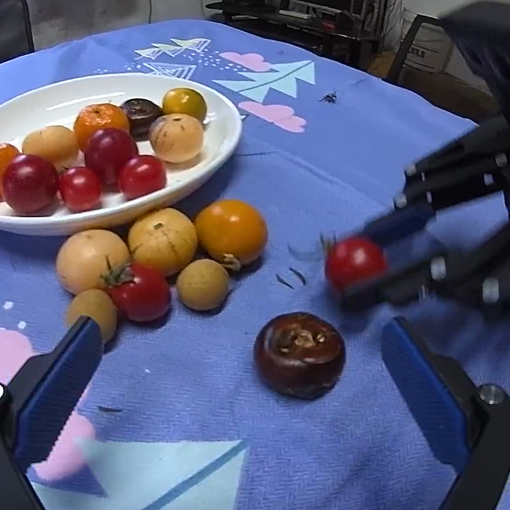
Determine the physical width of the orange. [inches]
1.5
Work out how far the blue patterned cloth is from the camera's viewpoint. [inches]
4.8
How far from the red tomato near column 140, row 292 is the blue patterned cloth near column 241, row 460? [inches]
3.5
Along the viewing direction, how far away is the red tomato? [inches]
6.4
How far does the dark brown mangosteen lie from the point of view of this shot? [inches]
5.6
